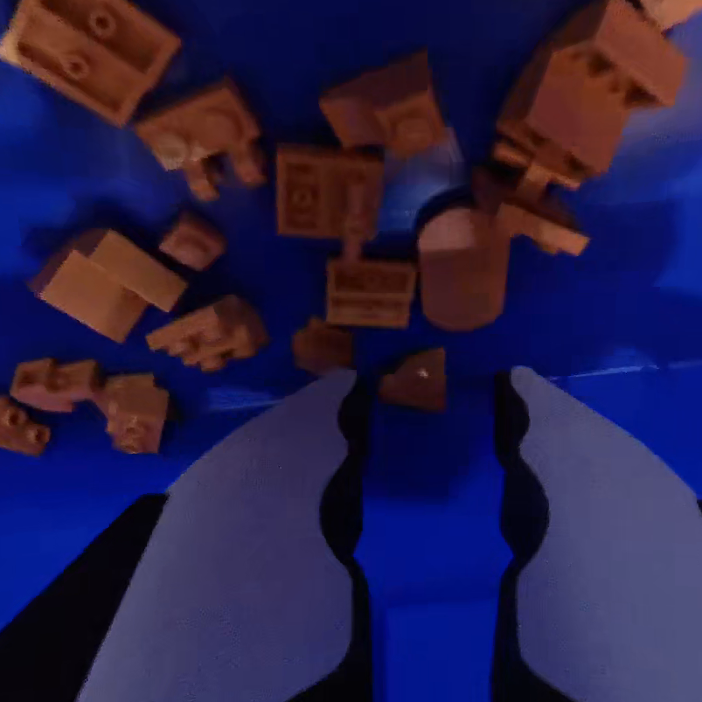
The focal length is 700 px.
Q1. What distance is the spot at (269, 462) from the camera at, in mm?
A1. Depth: 101mm.

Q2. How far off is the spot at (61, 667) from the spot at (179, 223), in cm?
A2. Looks like 7.3cm.

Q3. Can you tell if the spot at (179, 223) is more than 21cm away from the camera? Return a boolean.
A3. false

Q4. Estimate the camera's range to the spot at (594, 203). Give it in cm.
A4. 11.9cm, roughly.

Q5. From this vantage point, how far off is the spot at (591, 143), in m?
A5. 0.100m.

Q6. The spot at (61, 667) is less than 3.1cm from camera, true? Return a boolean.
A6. false

